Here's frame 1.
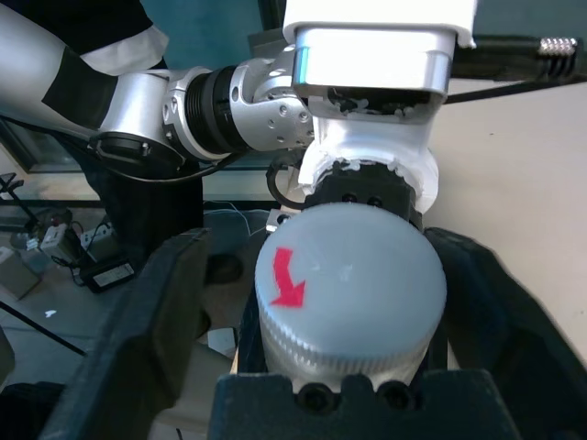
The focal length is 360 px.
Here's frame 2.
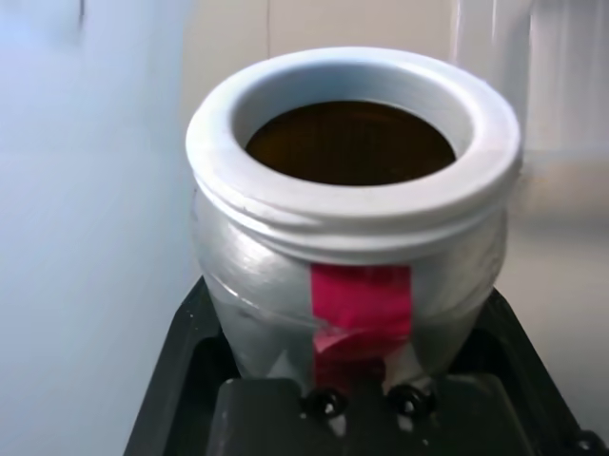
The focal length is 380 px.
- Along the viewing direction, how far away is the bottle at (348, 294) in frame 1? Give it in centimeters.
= 9.1
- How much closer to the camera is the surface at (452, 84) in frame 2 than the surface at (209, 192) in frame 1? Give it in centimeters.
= 136.8
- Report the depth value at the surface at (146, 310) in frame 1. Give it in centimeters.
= 8.2
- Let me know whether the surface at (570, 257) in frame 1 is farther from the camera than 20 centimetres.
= yes
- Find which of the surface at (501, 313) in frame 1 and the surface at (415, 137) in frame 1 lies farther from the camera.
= surface at (415, 137) in frame 1
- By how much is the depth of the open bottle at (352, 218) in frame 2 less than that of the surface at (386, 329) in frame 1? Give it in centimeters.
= 3.5
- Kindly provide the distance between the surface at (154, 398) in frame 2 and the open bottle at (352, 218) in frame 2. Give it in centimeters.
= 5.1
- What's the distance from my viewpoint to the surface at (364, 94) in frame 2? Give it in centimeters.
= 7.6
